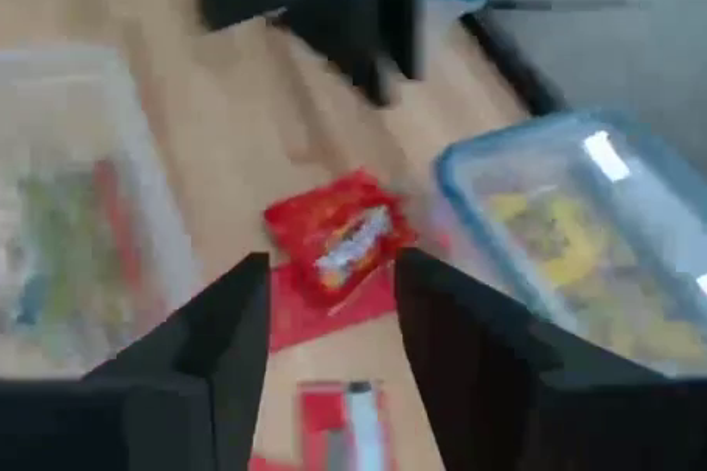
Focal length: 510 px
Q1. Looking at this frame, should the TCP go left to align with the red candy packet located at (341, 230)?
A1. no

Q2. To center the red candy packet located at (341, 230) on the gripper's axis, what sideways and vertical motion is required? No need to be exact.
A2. Move the gripper 2 cm to the right and 7 cm down.

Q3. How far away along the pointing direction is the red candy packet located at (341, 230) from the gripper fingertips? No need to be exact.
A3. 18 cm ahead.

